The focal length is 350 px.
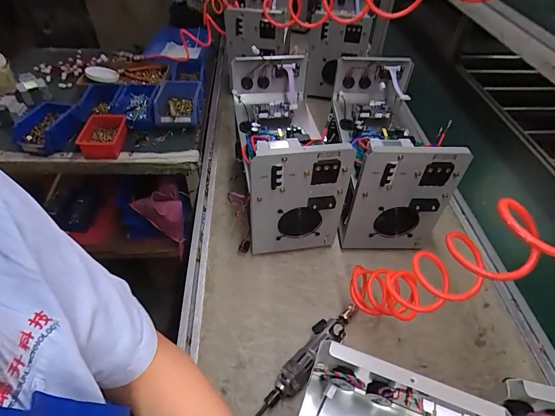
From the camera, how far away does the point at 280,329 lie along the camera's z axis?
64.2cm

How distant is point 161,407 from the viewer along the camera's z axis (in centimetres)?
30.8

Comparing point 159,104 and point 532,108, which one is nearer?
point 159,104

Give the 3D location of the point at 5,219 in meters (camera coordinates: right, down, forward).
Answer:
(-0.165, 0.007, 0.210)

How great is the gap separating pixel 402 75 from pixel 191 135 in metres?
0.586

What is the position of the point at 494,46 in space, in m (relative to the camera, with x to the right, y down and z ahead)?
(0.903, -0.673, 1.438)

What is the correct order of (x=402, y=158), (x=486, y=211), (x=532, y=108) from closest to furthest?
(x=402, y=158) < (x=486, y=211) < (x=532, y=108)

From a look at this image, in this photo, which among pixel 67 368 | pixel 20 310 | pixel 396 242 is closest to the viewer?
pixel 20 310

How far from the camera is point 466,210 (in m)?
0.885

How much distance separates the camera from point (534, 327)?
0.671 meters

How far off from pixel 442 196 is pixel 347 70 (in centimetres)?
42.2

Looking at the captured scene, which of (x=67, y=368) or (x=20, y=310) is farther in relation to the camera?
(x=67, y=368)

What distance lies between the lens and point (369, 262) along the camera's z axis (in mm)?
768

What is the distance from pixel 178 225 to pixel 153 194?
0.119 metres

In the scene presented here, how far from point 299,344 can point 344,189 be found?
293mm

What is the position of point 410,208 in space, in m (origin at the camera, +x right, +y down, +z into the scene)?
(0.254, 0.000, 0.662)

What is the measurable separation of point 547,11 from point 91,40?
2.227m

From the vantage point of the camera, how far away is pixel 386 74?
2.745 ft

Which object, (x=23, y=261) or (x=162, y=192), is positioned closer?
(x=23, y=261)

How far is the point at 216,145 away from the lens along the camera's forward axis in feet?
3.442

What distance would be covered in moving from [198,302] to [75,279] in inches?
17.94

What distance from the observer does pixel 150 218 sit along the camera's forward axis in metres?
1.056

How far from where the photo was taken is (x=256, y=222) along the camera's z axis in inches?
26.65
